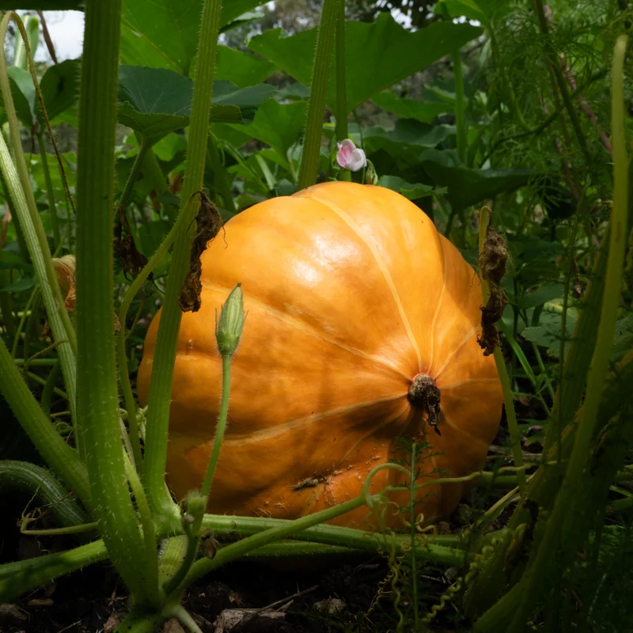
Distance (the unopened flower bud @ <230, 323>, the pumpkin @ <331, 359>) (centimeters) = 16.0
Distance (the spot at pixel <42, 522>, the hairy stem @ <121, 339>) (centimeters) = 24.4
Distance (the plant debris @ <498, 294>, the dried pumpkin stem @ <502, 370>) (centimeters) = 6.5
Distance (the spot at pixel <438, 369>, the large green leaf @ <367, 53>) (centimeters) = 50.0
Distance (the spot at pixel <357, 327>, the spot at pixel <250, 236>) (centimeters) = 13.7
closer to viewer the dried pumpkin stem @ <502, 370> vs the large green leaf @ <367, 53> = dried pumpkin stem
